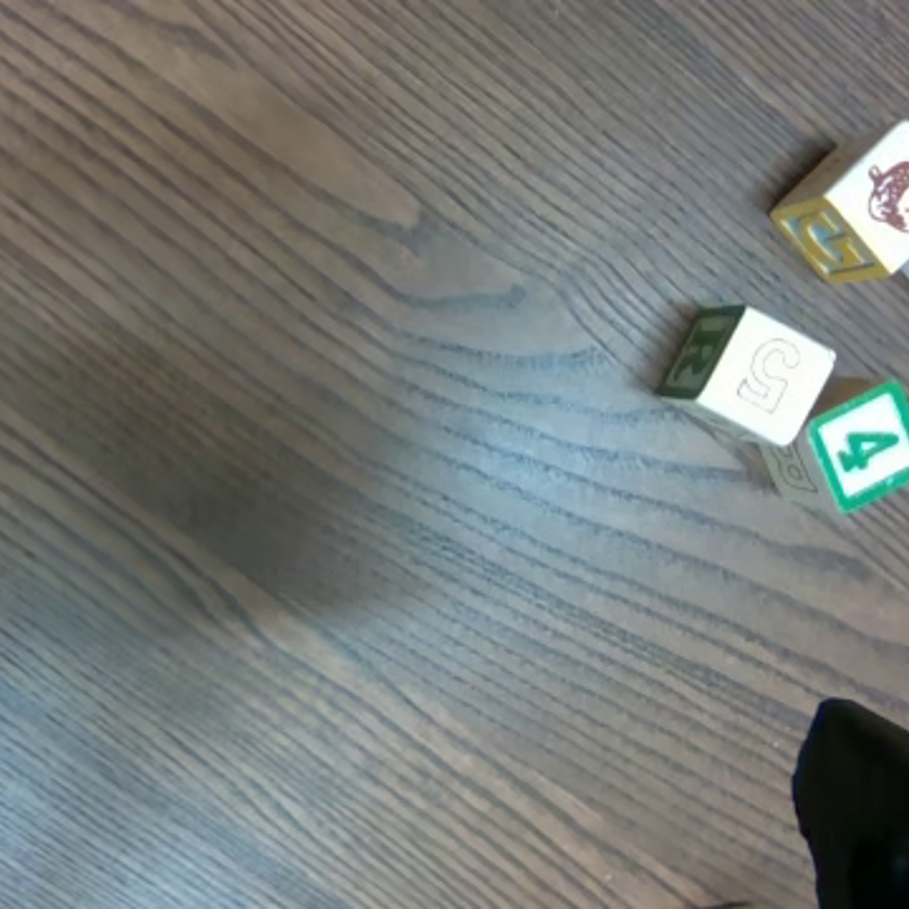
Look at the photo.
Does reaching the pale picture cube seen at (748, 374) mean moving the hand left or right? Right, that's it.
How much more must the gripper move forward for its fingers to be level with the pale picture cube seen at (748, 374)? Roughly 142 mm ahead of the tips.
